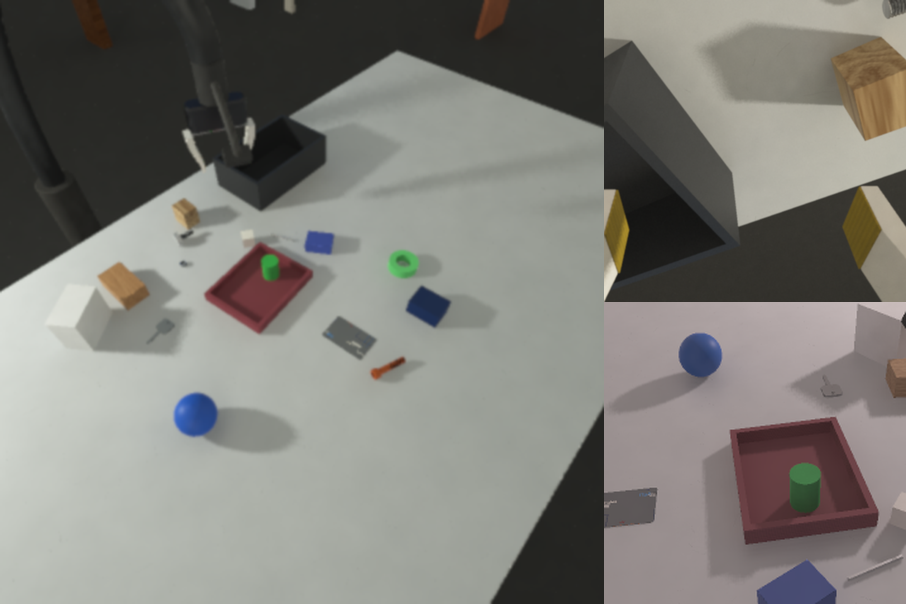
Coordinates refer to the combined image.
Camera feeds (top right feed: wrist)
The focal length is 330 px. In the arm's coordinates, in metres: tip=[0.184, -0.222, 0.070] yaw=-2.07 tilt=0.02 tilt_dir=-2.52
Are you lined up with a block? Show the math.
Block: pixel (876, 87)
Where the gripper would land: (719, 49)
Gap right in the picture ≈ 0.092 m
Gap up in the picture ≈ -0.006 m
Picture right, in the arm's axes = (cos(yaw), sin(yaw)) = (cos(-2.07), sin(-2.07)) = (-0.479, -0.878)
Picture up, in the arm's axes = (-sin(yaw), cos(yaw)) = (0.878, -0.479)
Move = gap right × picture right + gap up × picture up = 0.092 × (-0.479, -0.878) + (-0.006) × (0.878, -0.479) = (-0.049, -0.078) m
New position = tip + move = (0.184, -0.222) + (-0.049, -0.078) = (0.135, -0.300) m
Distance to move = √((-0.049)² + (-0.078)²) = 0.092 m
Lined up (within 0.02 m)? 0.092 ≥ 0.02, so no
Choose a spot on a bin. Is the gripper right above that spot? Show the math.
Bin: pixel (613, 164)
Where the gripper would land: (719, 49)
Gap right in the picture ≈ -0.090 m
Gap up in the picture ≈ -0.102 m
Picture right, in the arm's axes = (cos(yaw), sin(yaw)) = (cos(-2.07), sin(-2.07)) = (-0.479, -0.878)
Picture up, in the arm's axes = (-sin(yaw), cos(yaw)) = (0.878, -0.479)
Move = gap right × picture right + gap up × picture up = -0.090 × (-0.479, -0.878) + (-0.102) × (0.878, -0.479) = (-0.046, 0.128) m
New position = tip + move = (0.184, -0.222) + (-0.046, 0.128) = (0.138, -0.094) m
Distance to move = √((-0.046)² + 0.128²) = 0.136 m
Lined up (within 0.02 m)? 0.136 ≥ 0.02, so no
